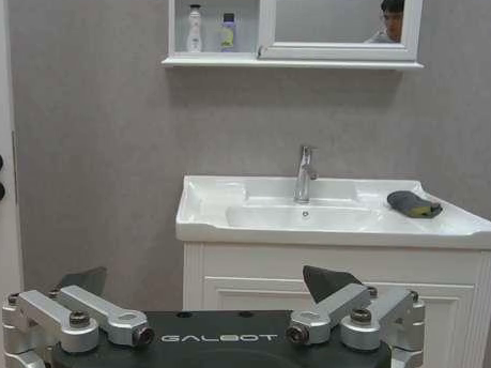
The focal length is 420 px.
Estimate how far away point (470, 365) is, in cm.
107.8
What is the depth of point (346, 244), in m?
1.015
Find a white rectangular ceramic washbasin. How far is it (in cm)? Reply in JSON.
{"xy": [332, 220], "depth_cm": 135.9}
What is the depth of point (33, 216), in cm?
155.2
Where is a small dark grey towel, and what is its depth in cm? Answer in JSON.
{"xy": [414, 202], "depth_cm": 126.8}
